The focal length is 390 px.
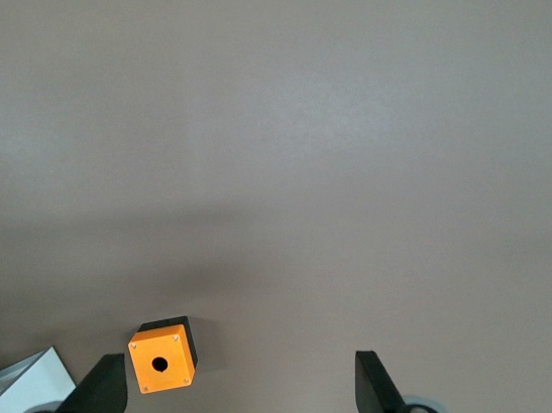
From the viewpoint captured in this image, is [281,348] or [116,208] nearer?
[116,208]

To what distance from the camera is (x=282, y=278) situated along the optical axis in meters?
0.583

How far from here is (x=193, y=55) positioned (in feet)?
1.761

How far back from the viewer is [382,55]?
546mm

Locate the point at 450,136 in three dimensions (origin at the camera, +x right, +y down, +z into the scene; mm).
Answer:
(249, -100, 563)

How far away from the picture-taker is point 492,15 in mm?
543

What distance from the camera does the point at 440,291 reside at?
1.948ft

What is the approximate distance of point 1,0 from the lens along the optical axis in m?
0.518

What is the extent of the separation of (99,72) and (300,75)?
27.7 cm

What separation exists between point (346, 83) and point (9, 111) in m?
0.473

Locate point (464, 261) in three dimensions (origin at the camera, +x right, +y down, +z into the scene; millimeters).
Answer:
(283, 83, 589)

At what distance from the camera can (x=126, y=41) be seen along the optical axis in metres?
0.531

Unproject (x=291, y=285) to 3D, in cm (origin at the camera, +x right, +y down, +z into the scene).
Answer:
(2.2, 11.9, 58.5)

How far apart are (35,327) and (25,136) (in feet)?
0.944

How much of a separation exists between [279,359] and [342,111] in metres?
0.385

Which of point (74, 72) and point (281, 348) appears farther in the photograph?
point (281, 348)

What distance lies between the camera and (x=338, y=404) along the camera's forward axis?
2.014 feet

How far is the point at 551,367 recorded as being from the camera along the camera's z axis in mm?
616

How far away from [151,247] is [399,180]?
37.4 cm

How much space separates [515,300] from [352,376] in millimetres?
276
